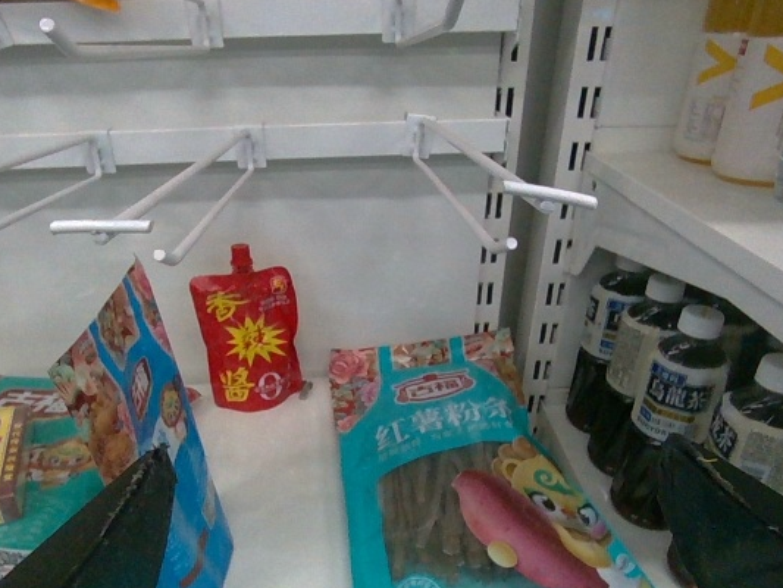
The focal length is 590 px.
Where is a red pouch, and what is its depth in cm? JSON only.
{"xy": [247, 307], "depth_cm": 57.0}
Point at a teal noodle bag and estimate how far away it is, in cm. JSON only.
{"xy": [491, 572], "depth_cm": 38.5}
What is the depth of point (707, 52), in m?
0.48
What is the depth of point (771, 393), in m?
0.40
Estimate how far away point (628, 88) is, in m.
0.54
